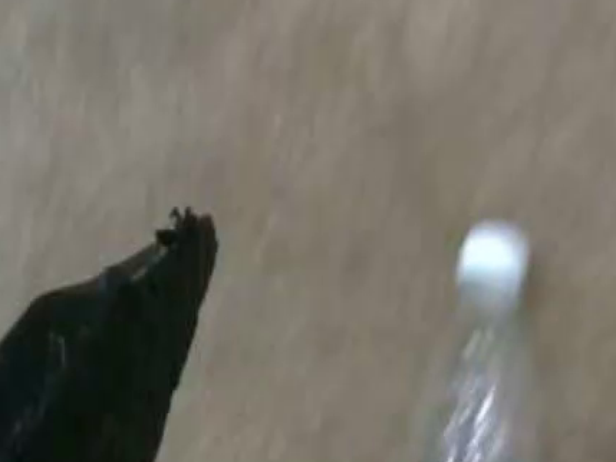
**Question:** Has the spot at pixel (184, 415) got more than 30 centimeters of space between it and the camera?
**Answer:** yes

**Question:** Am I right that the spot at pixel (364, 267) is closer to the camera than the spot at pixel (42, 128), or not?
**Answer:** yes

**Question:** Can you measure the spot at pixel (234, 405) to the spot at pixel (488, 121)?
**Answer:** 18.0 centimeters

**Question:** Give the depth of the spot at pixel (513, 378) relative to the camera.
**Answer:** 34.6 centimeters

